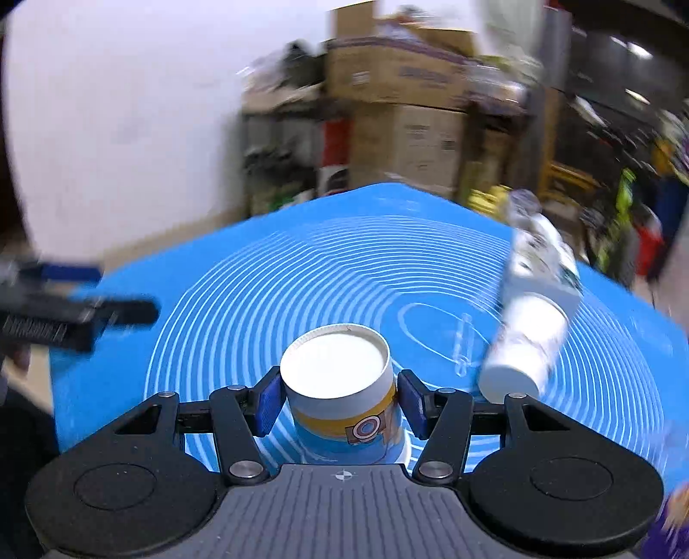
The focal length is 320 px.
Depth of the point at (500, 197) from the viewer?
Answer:
154.0 cm
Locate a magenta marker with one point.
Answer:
Magenta marker not found
Where in the image do you see a blue mat, and how far from the camera (in centimetres)?
Answer:
(301, 267), 38.1 cm
What distance is there between the paper cup at (344, 387) and the point at (234, 449)?
Answer:
5.9 cm
